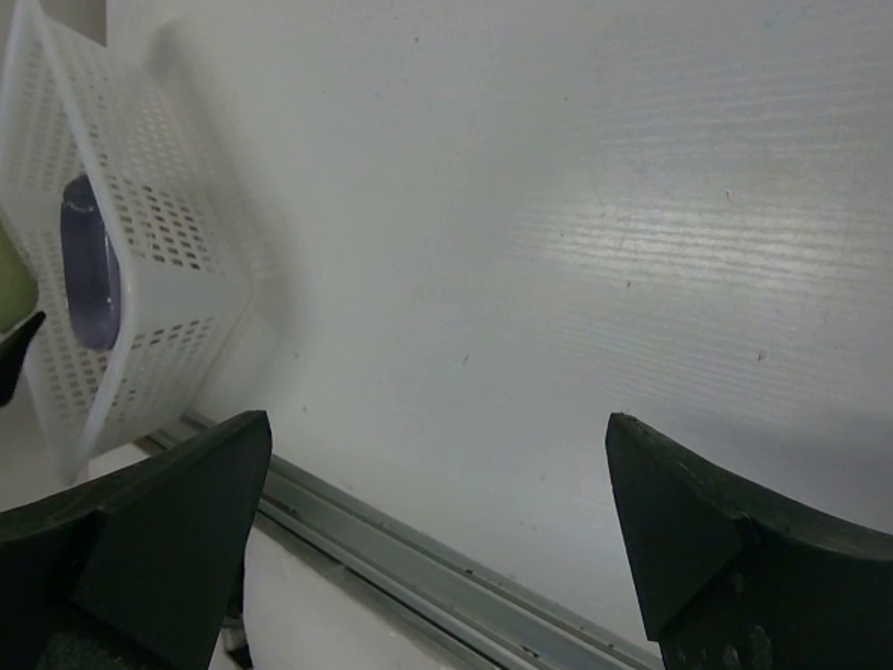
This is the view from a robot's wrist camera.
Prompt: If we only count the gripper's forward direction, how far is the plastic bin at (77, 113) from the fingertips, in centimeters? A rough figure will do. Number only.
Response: 31

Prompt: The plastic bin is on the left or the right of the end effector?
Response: left

